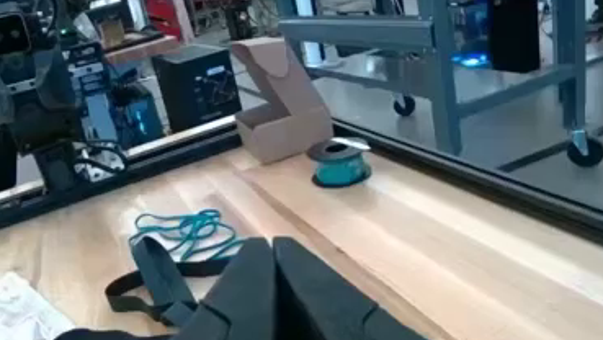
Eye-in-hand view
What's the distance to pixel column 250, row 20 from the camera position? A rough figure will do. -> 4.6 m
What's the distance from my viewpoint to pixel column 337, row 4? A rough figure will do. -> 3.4 m
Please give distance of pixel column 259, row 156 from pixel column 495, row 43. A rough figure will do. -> 2.6 m
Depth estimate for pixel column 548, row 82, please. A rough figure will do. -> 2.0 m
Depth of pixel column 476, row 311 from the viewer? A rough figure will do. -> 0.4 m
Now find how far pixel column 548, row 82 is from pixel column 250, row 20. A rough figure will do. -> 3.1 m
